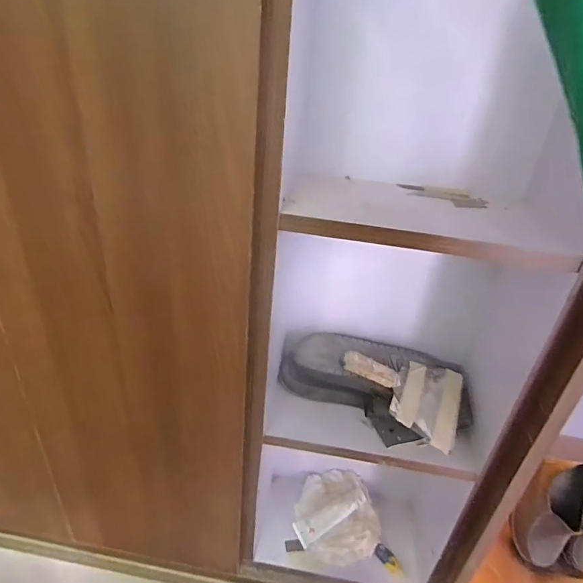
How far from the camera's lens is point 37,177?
0.446m

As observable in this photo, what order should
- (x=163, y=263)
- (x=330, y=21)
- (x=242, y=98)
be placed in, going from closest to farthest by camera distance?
1. (x=242, y=98)
2. (x=163, y=263)
3. (x=330, y=21)

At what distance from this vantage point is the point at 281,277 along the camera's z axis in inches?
27.39

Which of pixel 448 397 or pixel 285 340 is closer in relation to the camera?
pixel 448 397

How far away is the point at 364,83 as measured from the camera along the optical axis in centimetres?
56.5

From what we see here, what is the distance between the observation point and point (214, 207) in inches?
16.76

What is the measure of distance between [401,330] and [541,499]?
44.9 cm

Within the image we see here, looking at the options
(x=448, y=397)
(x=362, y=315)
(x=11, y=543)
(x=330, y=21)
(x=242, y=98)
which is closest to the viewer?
(x=242, y=98)

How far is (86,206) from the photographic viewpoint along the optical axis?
450 mm

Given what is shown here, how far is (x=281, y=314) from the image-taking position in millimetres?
730

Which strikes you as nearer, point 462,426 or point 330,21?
point 330,21

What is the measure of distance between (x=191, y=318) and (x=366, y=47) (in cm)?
42.1

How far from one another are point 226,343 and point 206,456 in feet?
0.757

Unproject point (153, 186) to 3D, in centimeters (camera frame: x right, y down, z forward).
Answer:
(-14.6, -11.0, 43.0)

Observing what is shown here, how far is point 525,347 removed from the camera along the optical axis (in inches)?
22.63

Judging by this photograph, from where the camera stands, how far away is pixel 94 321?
0.532 m

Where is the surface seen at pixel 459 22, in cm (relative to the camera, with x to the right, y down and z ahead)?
(20.1, -32.1, 49.0)

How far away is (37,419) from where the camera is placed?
2.158ft

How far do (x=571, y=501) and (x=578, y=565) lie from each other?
15.9 centimetres

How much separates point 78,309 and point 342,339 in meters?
0.411

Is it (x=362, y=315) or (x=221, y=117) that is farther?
(x=362, y=315)

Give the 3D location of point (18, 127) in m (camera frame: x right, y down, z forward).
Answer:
(-0.283, -0.170, 0.424)

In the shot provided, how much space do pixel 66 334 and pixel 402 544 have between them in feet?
2.626
